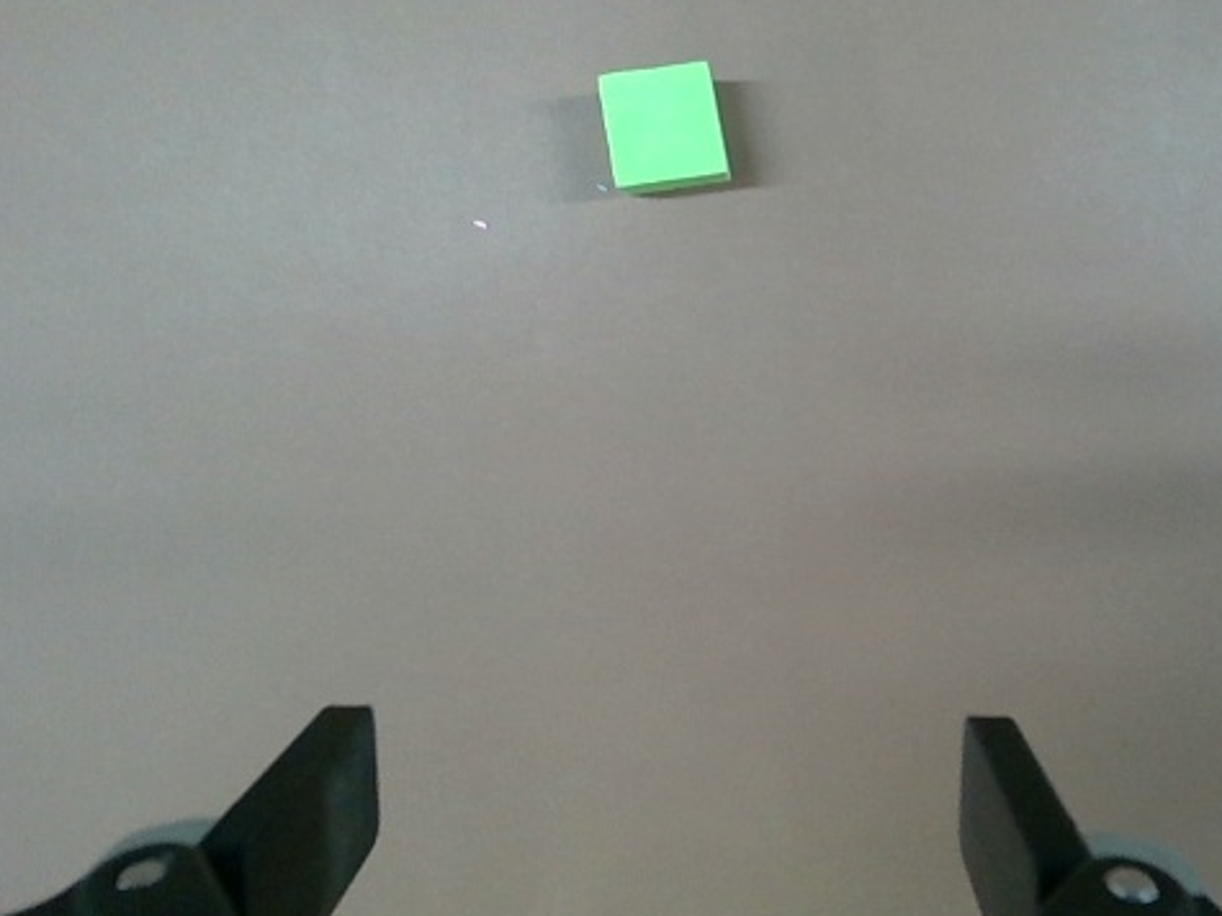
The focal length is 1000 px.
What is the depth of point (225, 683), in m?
0.641
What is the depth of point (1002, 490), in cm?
60.7
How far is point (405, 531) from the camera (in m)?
0.623
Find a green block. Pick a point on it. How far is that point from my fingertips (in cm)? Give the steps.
Where the fingertips would meet: at (670, 766), depth ≈ 16.4 cm
Green block: at (665, 140), depth ≈ 52.4 cm
Forward = object depth - fingertip depth = 52.4 - 16.4 = 36.0 cm
Right of the fingertips ≈ -2.6 cm
Down from the fingertips ≈ -19.3 cm
Straight-line distance = √(forward² + right² + down²) = √(36.0² + (-2.6)² + (-19.3)²) = 40.9 cm
